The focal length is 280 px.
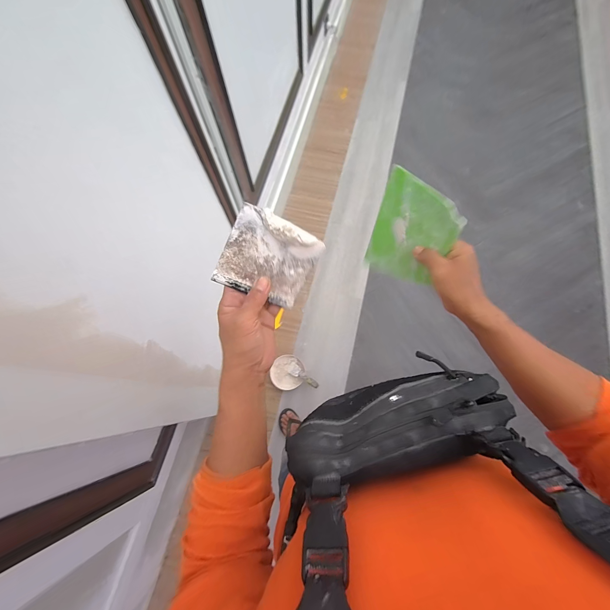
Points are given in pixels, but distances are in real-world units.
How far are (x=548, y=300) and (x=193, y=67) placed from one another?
1.880 metres

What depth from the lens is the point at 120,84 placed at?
0.494 metres

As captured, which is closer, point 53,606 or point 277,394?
point 53,606

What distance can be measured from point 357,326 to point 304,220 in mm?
760

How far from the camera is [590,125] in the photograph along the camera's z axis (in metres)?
1.895

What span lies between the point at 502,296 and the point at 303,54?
68.15 inches

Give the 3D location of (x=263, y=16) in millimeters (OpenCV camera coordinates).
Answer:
(-161, -1104, 1055)

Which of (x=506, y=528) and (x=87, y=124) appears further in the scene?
(x=87, y=124)

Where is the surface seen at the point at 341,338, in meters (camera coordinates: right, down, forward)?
(0.195, 0.178, 1.480)

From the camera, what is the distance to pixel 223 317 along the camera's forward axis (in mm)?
341

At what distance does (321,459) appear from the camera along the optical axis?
257mm

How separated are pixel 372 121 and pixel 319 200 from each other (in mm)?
755

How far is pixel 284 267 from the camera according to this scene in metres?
0.352

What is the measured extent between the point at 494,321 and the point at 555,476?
0.663ft

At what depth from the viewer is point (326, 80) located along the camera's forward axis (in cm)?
206.8

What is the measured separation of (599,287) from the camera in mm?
1512

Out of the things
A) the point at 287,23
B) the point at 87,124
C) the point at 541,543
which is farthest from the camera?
the point at 287,23

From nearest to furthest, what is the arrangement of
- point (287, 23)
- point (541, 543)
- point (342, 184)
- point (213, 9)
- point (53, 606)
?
1. point (541, 543)
2. point (53, 606)
3. point (213, 9)
4. point (287, 23)
5. point (342, 184)

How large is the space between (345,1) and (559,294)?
2.431 metres

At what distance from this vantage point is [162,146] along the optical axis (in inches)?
22.19

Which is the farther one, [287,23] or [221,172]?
[287,23]

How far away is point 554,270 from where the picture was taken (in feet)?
4.920

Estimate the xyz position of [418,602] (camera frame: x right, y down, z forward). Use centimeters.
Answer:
(7.1, 18.5, 17.2)
